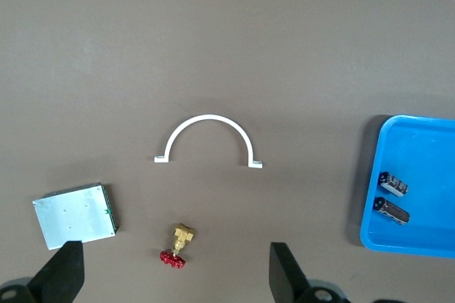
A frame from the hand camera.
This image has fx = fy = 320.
Prompt: What's the depth to the grey metal box, in millimeters? No need to be exact.
Response: 576

Prompt: From this vantage point, how far off is the red handwheel, in millimeters? No need to be exact.
Response: 595

Prompt: I'd like to know the width of the grey metal box. Report lengths in millimeters. No need to be exact.
Response: 136

